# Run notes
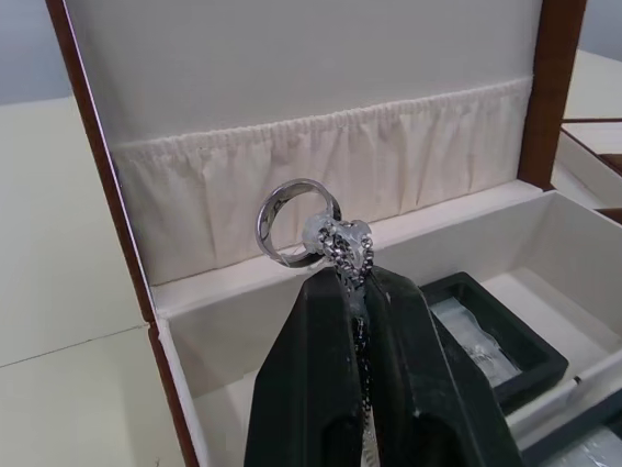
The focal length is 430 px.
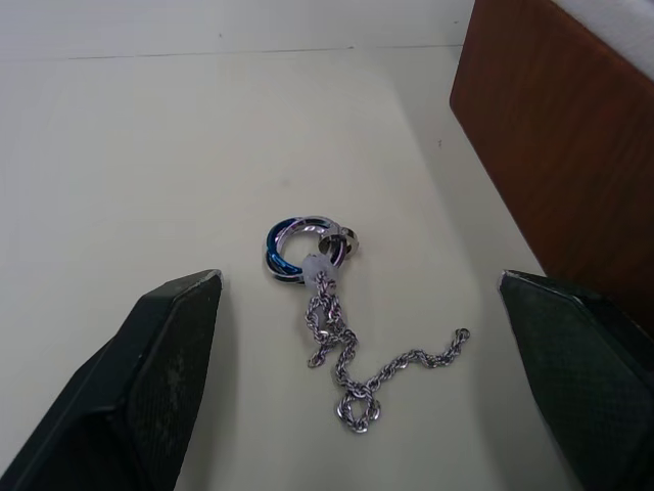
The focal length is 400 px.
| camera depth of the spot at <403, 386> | 0.089 meters. |
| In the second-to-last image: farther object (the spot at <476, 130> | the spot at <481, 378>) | The spot at <476, 130>. |
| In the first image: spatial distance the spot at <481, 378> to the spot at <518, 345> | 0.154 meters. |
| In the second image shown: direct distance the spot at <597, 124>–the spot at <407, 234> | 0.052 meters. |
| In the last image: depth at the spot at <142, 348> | 0.062 meters. |
